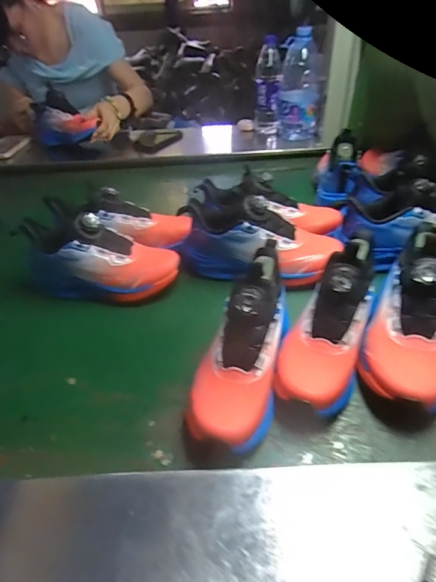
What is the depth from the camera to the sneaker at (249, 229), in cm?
56.0
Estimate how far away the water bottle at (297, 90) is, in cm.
97.2
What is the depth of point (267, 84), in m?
0.986
